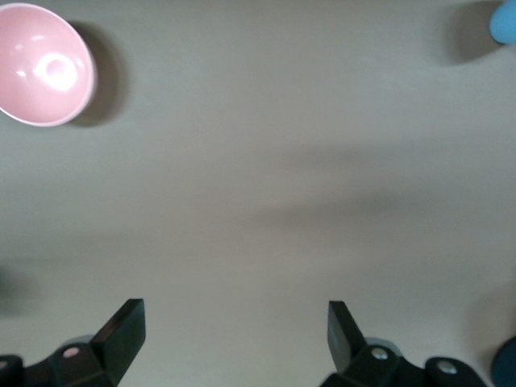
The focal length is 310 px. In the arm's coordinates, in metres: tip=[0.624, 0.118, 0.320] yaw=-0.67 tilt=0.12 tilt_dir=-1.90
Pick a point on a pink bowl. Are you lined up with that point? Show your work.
Pink bowl: at (44, 64)
Going straight down, the gripper lands at: (242, 186)
Offset right in the picture ~ -0.254 m
Offset up in the picture ~ 0.173 m
Picture right, in the arm's axes = (cos(yaw), sin(yaw)) = (cos(-0.67), sin(-0.67)) = (0.784, -0.621)
Picture up, in the arm's axes = (-sin(yaw), cos(yaw)) = (0.621, 0.784)
Move = offset right * picture right + offset up * picture up = -0.254 * (0.784, -0.621) + 0.173 * (0.621, 0.784) = (-0.092, 0.293) m
Goal = tip + move = (0.624, 0.118) + (-0.092, 0.293) = (0.532, 0.411) m
Length of the move = sqrt((-0.092)**2 + 0.293**2) = 0.307 m
Lined up (within 0.02 m)? 0.307 >= 0.02, so no
